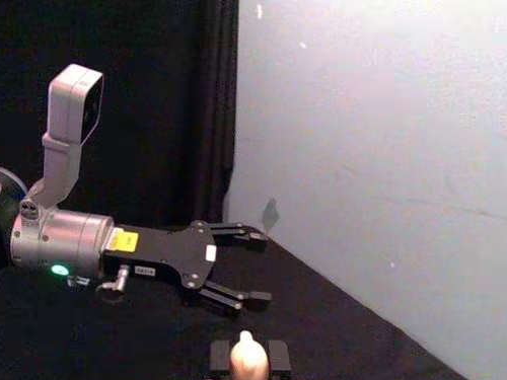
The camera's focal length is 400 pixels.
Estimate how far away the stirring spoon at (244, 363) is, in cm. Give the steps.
Physical size: about 1.5 cm
Edges: (229, 363), (269, 363)
Size in the image = 269 - 229 = 40 px
Distance from the camera = focal length * physical size / size in the image = 400 * 1.5 / 40 = 15.0 cm
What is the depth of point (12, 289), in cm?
52.3
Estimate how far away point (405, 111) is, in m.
0.50
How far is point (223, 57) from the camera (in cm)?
92.1
